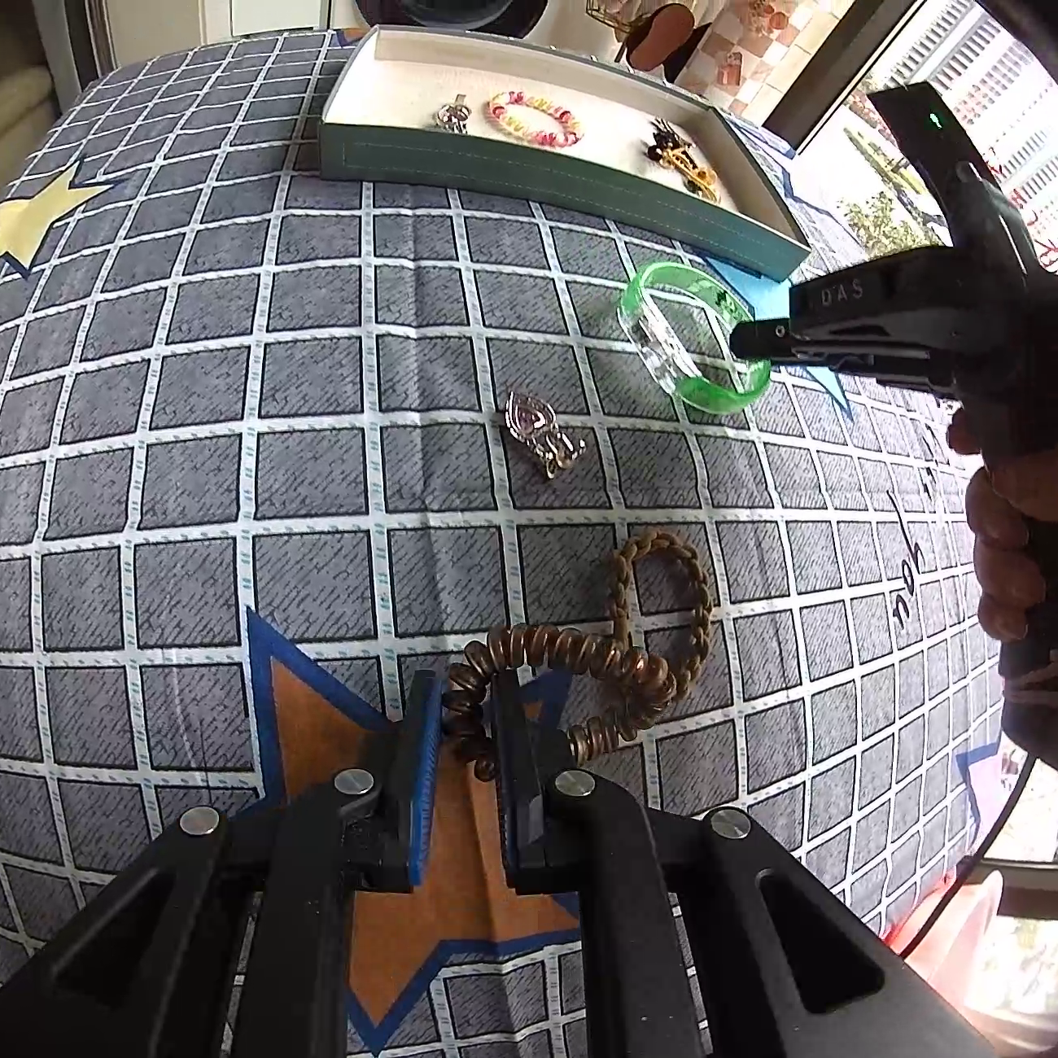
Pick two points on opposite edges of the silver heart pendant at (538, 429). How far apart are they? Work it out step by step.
Physical size ≈ 3.4 cm
Endpoints: (508, 393), (569, 467)
Size in the image = √((569 - 508)² + (467 - 393)²) = 96 px
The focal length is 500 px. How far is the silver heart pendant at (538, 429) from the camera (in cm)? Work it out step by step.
Distance from the camera = focal length × physical size / size in the image = 500 × 3.4 / 96 = 17.7 cm
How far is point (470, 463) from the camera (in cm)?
16.8
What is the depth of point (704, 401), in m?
0.185
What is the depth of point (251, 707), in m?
0.138
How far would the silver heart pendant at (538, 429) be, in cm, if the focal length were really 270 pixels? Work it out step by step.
Distance from the camera = focal length × physical size / size in the image = 270 × 3.4 / 96 = 9.6 cm
